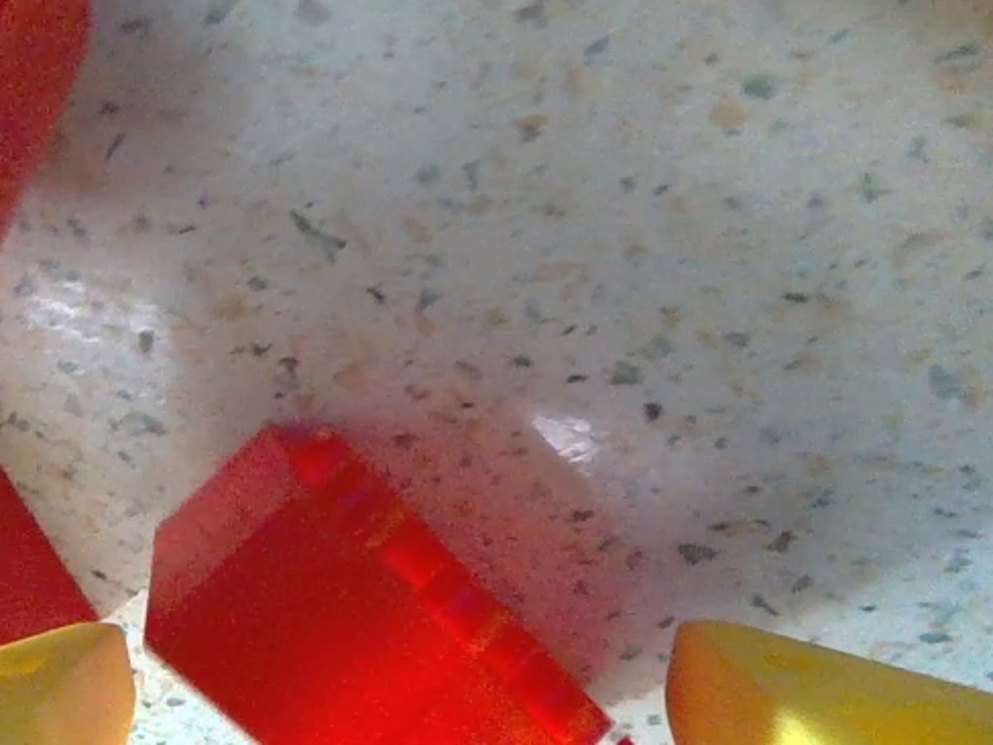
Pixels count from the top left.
Up or down relative to the camera picture to get the arm pointing at the red brick at [342, 613]? Reply in plain English.
Answer:
In this camera frame, the fingers aim at the red brick at [342, 613] once they move up.
The gripper needs to line up with the red brick at [342, 613]; what side-to-side move does that take? Reply in plain English.
Answer:
The horizontal offset in the image from the tool tip to the red brick at [342, 613] is 0.5 cm left.
